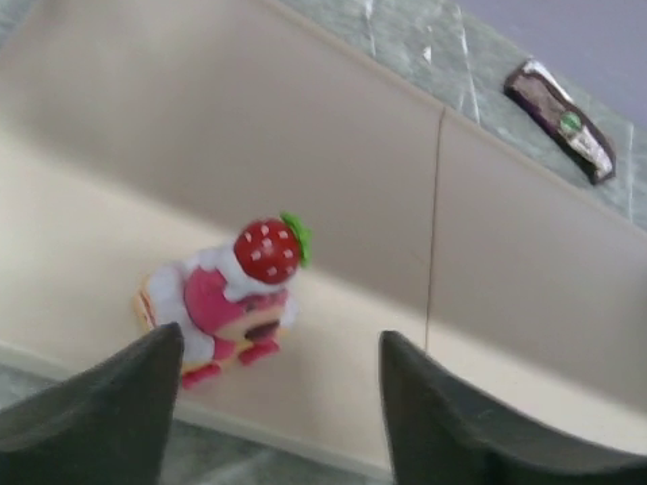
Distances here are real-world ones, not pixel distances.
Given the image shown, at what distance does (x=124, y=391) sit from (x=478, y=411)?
7.2 cm

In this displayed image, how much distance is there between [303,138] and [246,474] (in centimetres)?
16.9

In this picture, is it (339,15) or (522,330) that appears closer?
(522,330)

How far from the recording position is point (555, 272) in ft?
1.154

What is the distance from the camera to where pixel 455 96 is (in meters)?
0.428

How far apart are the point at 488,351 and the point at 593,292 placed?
4.89 inches

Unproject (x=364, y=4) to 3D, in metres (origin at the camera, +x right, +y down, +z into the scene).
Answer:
(0.030, -0.181, 0.416)

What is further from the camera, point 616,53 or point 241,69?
point 616,53

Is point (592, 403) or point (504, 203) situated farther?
point (504, 203)

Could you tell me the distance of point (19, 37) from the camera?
223mm

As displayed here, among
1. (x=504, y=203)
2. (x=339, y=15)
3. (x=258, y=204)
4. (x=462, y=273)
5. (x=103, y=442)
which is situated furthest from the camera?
(x=339, y=15)

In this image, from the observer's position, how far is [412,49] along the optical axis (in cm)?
42.4

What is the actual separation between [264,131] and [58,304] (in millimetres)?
134

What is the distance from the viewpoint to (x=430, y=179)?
1.066 feet

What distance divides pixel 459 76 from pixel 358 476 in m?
0.330

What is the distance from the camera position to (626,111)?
1.905 ft

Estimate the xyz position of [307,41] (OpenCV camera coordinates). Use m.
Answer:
(-0.010, -0.118, 0.319)

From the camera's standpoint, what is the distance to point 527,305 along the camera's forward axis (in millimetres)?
322

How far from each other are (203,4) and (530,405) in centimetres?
28.0

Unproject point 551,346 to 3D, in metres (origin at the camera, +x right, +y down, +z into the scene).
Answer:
(0.136, 0.062, 0.317)

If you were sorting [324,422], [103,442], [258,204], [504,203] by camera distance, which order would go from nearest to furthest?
[103,442] → [324,422] → [258,204] → [504,203]

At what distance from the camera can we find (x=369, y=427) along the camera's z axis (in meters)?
0.230

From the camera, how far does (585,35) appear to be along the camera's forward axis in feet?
1.703
